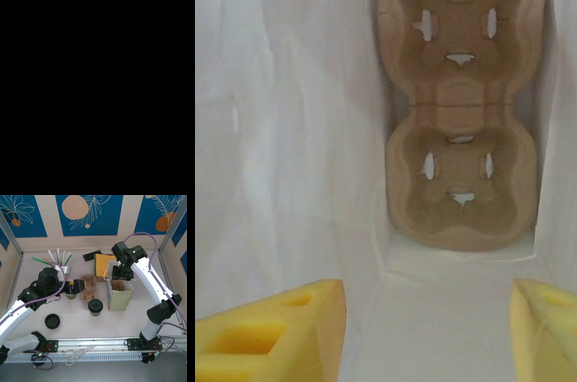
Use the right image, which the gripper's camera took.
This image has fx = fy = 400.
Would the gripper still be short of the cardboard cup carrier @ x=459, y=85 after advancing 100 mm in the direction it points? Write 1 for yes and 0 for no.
1
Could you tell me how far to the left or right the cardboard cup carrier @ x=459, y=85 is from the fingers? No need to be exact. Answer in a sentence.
Laterally, the cardboard cup carrier @ x=459, y=85 lies away from the gripper tips by 23 mm right.
